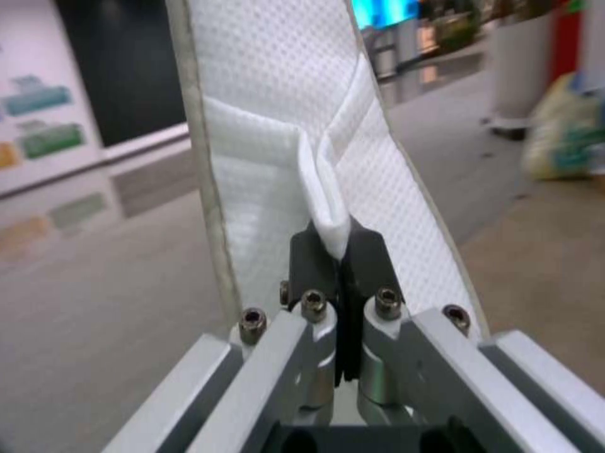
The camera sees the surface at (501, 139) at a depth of 177 cm.
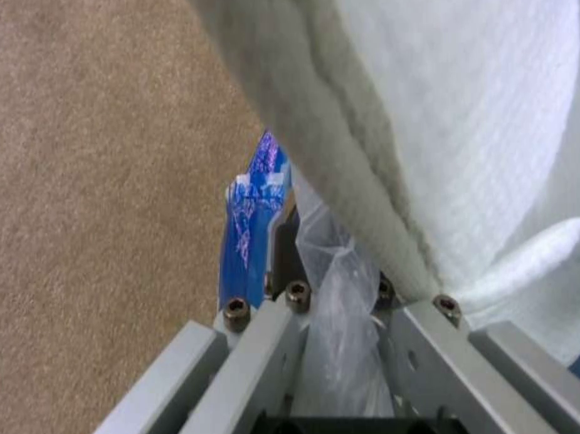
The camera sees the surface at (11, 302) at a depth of 30 cm.
